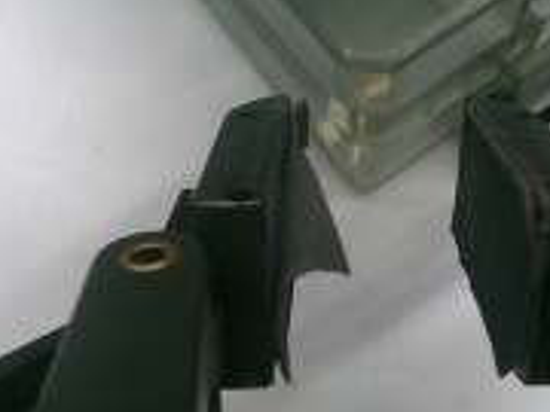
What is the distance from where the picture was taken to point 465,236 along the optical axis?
0.356 ft

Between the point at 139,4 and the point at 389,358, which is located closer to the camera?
the point at 389,358

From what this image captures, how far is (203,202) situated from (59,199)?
0.078 meters

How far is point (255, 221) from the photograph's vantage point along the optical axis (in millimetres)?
81

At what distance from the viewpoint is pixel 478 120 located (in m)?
0.103

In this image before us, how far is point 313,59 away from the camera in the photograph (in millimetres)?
104

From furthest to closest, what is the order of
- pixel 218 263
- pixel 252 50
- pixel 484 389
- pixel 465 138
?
pixel 252 50 > pixel 484 389 > pixel 465 138 > pixel 218 263

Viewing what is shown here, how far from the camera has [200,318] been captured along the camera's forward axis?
0.228 ft

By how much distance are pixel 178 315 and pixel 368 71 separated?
4.6 centimetres

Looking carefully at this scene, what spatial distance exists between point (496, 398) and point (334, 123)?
0.217 ft

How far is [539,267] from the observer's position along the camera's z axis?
0.258 feet

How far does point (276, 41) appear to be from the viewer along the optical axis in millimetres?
111

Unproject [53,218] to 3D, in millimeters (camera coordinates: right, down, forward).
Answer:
(-47, 3, 149)

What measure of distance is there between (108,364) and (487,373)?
0.298 feet

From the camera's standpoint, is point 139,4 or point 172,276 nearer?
point 172,276

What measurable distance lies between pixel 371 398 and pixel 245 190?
0.066 metres

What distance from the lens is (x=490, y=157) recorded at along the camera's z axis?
0.305ft

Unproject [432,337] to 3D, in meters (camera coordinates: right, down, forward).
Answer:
(0.032, 0.027, 0.134)

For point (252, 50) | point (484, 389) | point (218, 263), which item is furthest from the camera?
point (252, 50)

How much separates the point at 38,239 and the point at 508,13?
0.106 m

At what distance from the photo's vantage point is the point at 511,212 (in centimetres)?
8.6

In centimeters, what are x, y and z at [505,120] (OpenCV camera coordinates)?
(3.6, -1.3, 10.0)

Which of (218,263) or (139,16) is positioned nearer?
(218,263)
